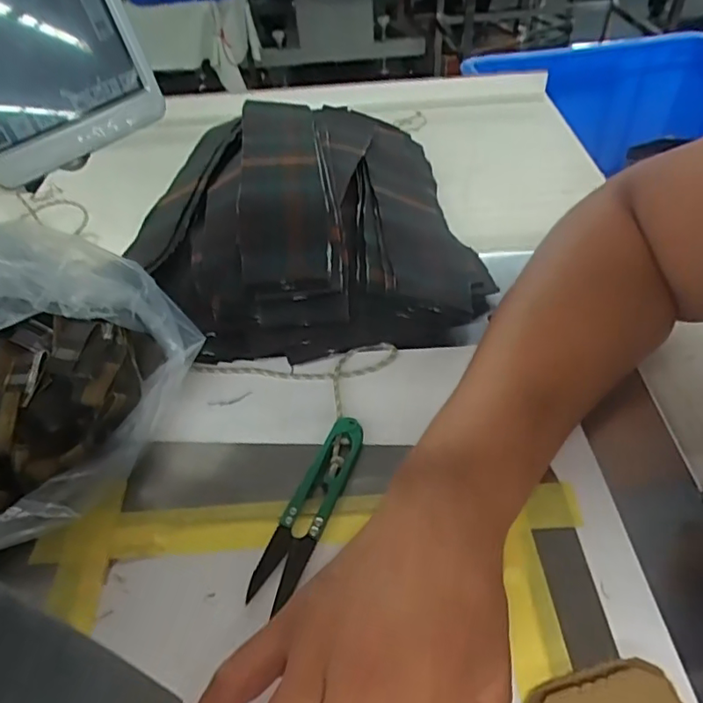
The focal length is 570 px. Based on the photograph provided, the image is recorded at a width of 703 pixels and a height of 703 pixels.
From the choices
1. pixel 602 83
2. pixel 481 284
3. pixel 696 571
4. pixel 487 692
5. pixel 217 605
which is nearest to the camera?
pixel 487 692

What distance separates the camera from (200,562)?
278mm

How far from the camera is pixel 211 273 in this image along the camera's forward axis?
1.231 feet

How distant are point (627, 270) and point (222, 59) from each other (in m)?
2.15

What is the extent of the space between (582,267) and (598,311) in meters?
0.03

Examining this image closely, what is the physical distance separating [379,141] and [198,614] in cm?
41.0

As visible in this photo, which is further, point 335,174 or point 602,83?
point 602,83

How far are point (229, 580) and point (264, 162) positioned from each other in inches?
11.44

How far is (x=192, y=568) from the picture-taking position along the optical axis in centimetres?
27.6

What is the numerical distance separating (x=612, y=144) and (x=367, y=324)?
77.3cm

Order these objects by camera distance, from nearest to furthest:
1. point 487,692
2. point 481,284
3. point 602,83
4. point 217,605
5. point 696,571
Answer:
1. point 487,692
2. point 217,605
3. point 696,571
4. point 481,284
5. point 602,83

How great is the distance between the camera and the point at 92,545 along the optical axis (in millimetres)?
284

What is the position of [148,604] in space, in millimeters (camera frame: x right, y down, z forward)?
(-94, 118, 266)

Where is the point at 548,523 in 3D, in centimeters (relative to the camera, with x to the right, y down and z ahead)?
(9.7, 8.5, 28.1)

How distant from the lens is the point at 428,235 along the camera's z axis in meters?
0.42

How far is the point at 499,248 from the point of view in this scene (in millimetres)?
457

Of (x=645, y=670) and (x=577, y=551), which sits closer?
(x=645, y=670)

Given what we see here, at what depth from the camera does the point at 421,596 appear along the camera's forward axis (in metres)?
0.21

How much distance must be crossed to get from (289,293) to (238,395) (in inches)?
2.76

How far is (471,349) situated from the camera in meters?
0.36

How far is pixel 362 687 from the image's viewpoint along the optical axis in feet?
0.63

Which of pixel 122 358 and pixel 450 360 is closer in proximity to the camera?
pixel 122 358

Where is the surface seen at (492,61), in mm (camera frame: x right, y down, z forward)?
(182, -373, 736)
